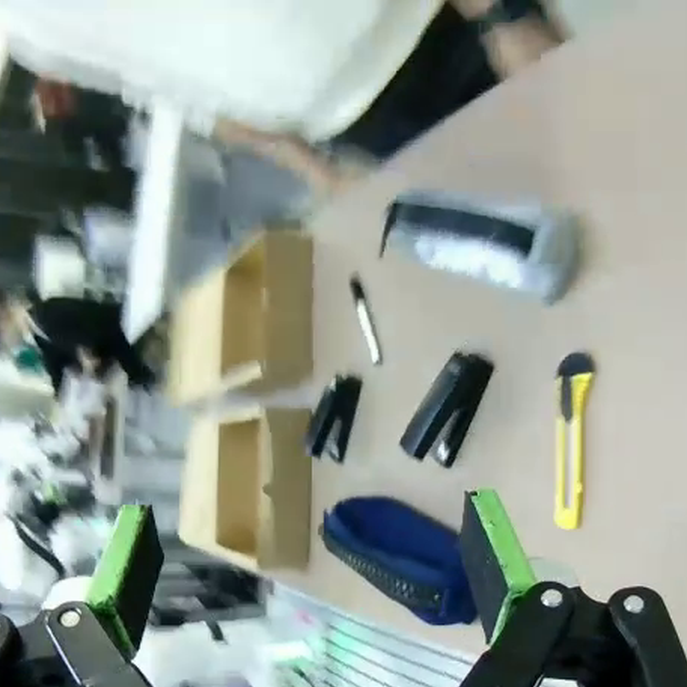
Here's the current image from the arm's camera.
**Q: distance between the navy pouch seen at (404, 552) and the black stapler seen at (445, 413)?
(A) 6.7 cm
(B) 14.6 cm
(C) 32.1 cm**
(B) 14.6 cm

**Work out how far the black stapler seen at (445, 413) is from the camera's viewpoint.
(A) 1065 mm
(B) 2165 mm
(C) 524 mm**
(C) 524 mm

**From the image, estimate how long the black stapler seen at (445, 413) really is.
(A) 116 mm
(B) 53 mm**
(A) 116 mm

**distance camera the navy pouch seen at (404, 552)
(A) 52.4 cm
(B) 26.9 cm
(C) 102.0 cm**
(A) 52.4 cm

